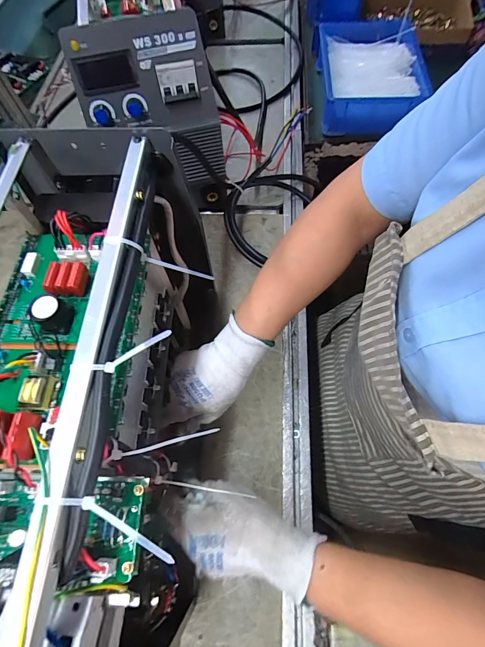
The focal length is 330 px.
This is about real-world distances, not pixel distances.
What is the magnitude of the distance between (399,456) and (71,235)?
43.8cm

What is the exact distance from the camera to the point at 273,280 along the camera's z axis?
360mm

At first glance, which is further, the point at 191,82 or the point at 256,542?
the point at 191,82

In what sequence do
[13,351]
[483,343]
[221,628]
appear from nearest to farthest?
[483,343] → [13,351] → [221,628]

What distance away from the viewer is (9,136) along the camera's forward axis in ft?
1.059

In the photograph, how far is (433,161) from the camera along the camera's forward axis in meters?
0.267

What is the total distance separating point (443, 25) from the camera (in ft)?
2.848

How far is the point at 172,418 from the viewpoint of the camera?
1.227 feet

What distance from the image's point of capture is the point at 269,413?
49.8 centimetres

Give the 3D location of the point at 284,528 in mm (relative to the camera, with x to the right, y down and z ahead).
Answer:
(38, 186, 300)

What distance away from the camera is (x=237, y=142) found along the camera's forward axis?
2.469 ft

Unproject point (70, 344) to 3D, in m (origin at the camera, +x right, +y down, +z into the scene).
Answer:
(-0.146, 0.018, 0.282)

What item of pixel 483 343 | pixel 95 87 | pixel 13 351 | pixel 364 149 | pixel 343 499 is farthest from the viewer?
pixel 364 149

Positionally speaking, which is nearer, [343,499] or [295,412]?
[295,412]

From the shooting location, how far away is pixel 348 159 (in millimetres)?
757

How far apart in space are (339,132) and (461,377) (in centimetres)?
66.3

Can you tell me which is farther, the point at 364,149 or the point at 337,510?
the point at 364,149

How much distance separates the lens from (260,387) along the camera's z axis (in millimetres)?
508

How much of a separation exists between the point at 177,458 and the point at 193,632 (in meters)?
0.193

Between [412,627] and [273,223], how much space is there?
593 mm

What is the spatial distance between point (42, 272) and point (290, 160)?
2.078ft

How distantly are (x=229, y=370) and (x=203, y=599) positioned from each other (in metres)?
0.285

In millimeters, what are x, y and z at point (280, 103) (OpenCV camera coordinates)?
(96, -552, 828)
